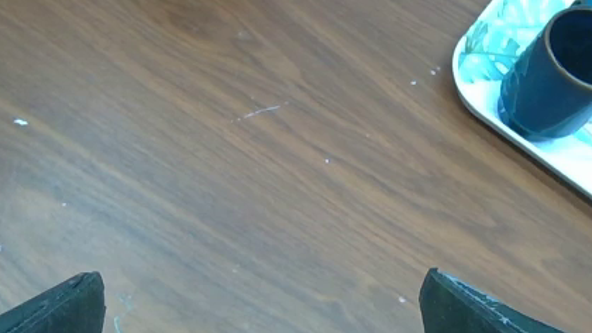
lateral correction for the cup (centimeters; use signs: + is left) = -21.5
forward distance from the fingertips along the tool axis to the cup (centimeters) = 23.7
